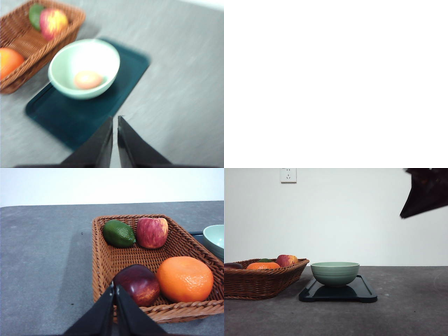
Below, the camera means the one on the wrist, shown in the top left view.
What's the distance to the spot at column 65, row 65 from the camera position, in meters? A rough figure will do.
Looks like 0.34 m.
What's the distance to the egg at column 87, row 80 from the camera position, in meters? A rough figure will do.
Looks like 0.31 m.
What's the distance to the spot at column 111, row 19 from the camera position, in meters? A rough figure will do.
Looks like 0.50 m.
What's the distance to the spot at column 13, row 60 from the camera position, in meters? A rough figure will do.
Looks like 0.33 m.
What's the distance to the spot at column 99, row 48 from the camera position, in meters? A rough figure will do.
Looks like 0.34 m.
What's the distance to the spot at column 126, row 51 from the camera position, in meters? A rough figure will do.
Looks like 0.41 m.
